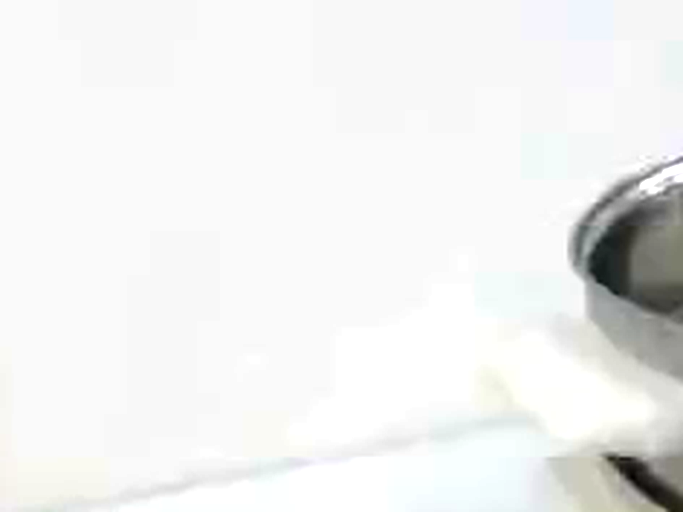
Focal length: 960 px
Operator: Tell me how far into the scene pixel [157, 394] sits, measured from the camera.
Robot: Pixel [157, 394] sits about 71.8 centimeters away.
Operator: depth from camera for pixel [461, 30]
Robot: Close to 65.3 centimeters.
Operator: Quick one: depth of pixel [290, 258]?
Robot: Its depth is about 69.3 centimeters.
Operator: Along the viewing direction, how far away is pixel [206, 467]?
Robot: Approximately 73.8 centimeters.
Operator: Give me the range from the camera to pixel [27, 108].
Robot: Close to 65.0 centimeters.
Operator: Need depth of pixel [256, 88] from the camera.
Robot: It's 65.6 centimeters away.
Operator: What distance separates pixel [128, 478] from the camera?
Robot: I'd say 73.8 centimeters.
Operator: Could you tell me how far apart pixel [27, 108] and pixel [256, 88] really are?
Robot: My estimate is 15.9 centimeters.
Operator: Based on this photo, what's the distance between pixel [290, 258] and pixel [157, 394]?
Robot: I'd say 14.8 centimeters.
